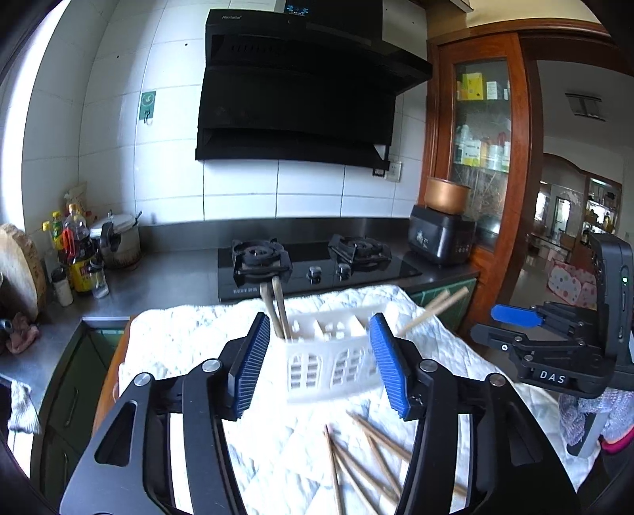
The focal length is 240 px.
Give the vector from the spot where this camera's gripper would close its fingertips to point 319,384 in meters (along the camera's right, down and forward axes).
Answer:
(0.000, 0.150, 0.188)

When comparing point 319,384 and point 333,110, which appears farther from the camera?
point 333,110

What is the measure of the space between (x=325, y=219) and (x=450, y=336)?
810 millimetres

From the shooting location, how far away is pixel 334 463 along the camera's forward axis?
0.233 m

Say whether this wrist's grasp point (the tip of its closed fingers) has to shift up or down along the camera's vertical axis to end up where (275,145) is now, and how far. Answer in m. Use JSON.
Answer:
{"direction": "up", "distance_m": 0.487}

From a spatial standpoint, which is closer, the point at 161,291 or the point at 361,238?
the point at 161,291

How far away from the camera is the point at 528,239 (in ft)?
2.996

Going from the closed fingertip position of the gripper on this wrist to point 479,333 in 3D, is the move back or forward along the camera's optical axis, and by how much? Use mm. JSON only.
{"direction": "forward", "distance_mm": 40}

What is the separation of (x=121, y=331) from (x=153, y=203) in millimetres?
598

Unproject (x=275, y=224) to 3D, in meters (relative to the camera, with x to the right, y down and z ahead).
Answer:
(-0.202, -0.142, 1.081)

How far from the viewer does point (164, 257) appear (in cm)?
84.4

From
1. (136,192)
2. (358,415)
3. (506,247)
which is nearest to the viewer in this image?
(358,415)

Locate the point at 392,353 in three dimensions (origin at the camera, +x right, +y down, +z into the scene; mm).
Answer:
(30, 40, 92)

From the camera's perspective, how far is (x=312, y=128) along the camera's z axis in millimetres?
919

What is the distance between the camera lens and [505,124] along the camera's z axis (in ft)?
2.618

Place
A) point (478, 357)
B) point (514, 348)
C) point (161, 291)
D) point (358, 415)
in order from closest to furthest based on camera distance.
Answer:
point (514, 348) → point (358, 415) → point (478, 357) → point (161, 291)

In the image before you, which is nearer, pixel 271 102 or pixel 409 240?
pixel 271 102

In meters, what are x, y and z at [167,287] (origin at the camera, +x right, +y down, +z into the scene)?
(-0.471, 0.097, 0.645)

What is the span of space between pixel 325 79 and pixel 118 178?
982 mm

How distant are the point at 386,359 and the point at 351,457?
271 mm

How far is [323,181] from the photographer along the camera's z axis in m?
1.114

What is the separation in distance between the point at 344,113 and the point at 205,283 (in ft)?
2.884

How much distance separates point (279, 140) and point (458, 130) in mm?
975

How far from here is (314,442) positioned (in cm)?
26.6

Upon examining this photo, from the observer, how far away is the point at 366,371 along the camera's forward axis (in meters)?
0.340

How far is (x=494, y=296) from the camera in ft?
3.095

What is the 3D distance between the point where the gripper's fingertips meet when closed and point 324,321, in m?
0.229
